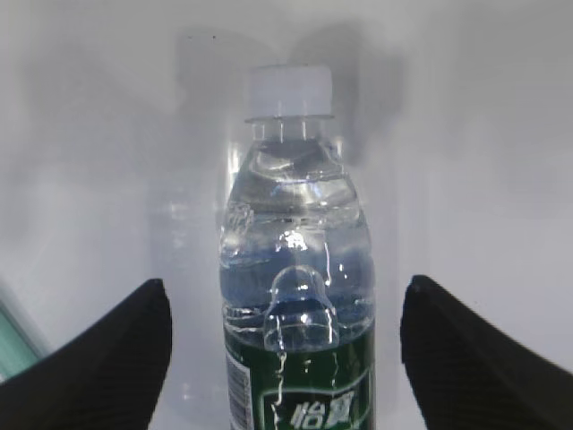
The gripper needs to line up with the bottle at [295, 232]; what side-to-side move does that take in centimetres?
0.5 cm to the right
